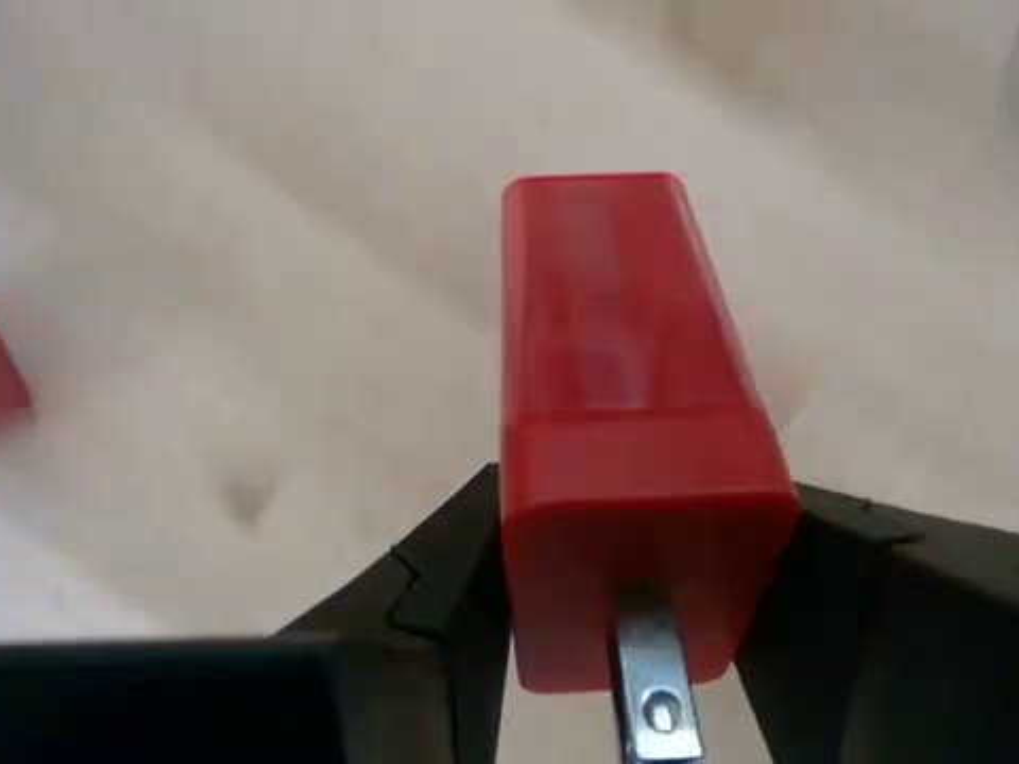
(1) How wide is the held red block from the gripper's point of view?
A: 0.5 centimetres
B: 2.9 centimetres
C: 1.6 centimetres
D: 0.9 centimetres
Solution: B: 2.9 centimetres
(2) Estimate the distance between the camera and the table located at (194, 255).
A: 10.1 centimetres
B: 2.3 centimetres
C: 21.3 centimetres
D: 4.8 centimetres
Solution: C: 21.3 centimetres
(3) Compute the depth of the held red block in camera coordinates.
A: 4.9 centimetres
B: 7.4 centimetres
C: 3.2 centimetres
D: 2.1 centimetres
Solution: B: 7.4 centimetres
